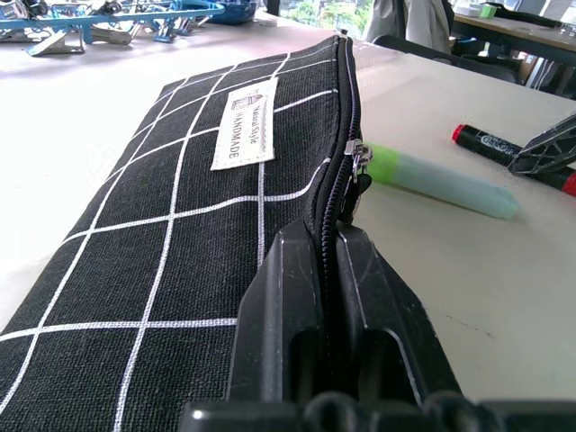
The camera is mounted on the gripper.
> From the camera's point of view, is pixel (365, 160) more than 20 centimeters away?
No
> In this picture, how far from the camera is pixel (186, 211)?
13.0 centimeters
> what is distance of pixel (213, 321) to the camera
9.5 centimeters
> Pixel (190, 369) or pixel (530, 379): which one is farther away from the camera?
Pixel (530, 379)
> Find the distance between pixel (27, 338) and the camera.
10.9 centimeters
